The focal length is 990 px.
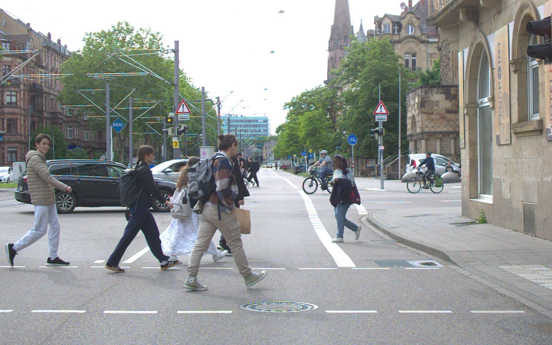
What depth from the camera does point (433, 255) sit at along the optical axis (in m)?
16.0

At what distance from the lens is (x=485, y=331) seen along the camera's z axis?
334 inches

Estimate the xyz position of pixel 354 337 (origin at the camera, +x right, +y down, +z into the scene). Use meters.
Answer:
(0.66, 1.37, 8.29)

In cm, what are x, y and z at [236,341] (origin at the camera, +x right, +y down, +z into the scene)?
(-32, 137, 806)

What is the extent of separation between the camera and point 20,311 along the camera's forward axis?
9.50 m

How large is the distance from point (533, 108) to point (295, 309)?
9.49m

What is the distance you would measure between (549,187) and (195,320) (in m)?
9.16

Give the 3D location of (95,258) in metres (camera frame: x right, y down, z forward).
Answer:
(-2.71, 1.28, 14.85)

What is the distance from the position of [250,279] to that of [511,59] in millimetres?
8839

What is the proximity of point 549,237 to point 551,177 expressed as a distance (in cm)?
98

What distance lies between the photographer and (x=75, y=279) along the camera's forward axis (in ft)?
39.7

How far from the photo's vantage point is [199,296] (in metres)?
10.6

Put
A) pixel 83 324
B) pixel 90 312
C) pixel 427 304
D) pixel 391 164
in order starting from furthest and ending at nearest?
1. pixel 391 164
2. pixel 427 304
3. pixel 90 312
4. pixel 83 324

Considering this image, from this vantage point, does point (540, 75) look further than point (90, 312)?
Yes

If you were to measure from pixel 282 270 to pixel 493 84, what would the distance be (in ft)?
34.1

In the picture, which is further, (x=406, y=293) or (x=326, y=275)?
(x=326, y=275)

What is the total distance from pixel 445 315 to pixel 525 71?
9.43m

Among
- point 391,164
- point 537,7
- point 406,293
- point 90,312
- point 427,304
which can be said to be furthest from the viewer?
point 391,164

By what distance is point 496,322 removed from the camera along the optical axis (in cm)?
904

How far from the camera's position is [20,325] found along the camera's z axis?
28.7 ft

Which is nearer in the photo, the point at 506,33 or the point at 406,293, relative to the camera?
the point at 406,293

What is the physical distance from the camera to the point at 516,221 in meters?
18.6

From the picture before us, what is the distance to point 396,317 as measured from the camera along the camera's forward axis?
927cm
